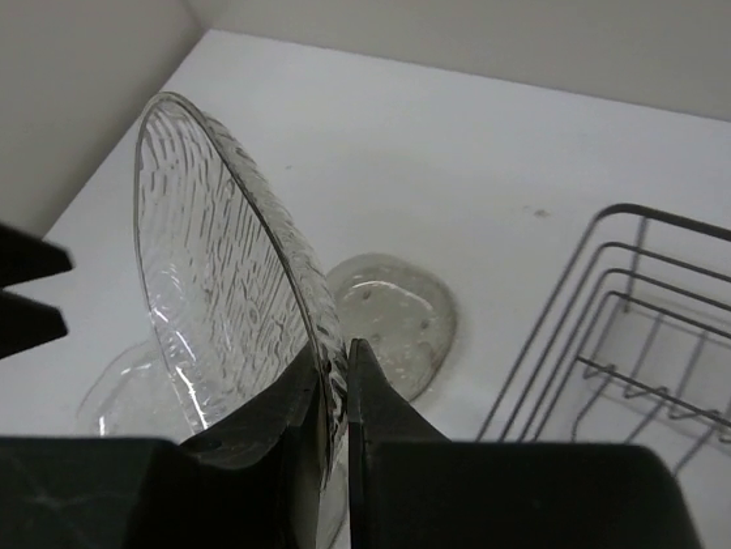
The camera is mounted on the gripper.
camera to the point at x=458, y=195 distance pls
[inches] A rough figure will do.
20 in
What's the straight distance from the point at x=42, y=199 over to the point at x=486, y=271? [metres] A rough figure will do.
0.59 m
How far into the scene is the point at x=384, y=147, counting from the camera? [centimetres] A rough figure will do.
57 cm
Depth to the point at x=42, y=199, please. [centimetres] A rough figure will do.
68 cm
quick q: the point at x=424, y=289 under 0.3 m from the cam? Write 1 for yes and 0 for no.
0
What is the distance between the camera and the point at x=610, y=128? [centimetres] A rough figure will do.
49 cm
